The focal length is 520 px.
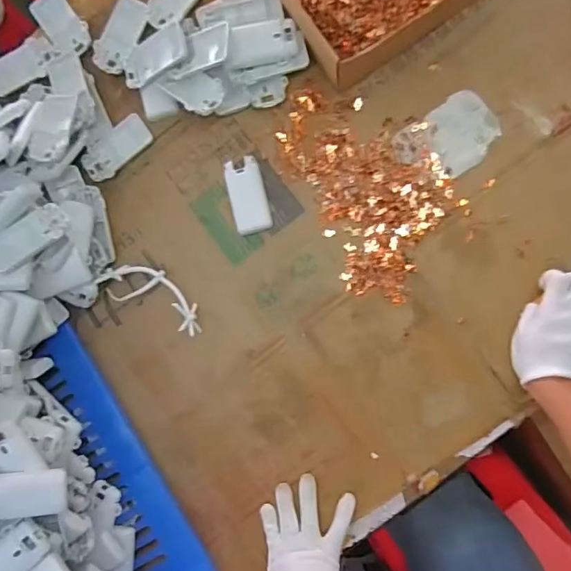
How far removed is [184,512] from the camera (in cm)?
61.4

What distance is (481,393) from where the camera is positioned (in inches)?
23.81

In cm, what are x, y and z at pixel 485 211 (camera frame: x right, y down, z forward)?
(23.2, -8.1, 62.9)

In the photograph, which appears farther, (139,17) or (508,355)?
(139,17)

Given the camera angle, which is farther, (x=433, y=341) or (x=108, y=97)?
(x=108, y=97)

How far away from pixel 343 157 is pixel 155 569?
550 millimetres

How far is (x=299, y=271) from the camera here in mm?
642

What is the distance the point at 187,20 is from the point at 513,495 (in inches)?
35.36

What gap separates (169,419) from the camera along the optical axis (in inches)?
25.19

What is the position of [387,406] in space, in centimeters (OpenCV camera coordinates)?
(12.1, 14.8, 61.5)

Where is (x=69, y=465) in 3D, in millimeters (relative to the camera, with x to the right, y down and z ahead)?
(-253, 212, 579)

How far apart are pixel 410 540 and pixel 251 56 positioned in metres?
0.647

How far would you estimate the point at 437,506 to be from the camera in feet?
2.132

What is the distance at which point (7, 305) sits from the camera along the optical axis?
0.550 metres

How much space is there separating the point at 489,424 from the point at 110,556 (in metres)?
0.470

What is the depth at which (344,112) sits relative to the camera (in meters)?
0.659

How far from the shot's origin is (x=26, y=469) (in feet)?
1.631

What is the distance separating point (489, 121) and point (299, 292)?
0.295m

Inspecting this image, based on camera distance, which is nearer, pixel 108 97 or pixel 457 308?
pixel 457 308

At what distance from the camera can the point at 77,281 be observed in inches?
24.18

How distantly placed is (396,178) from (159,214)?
29.4 cm
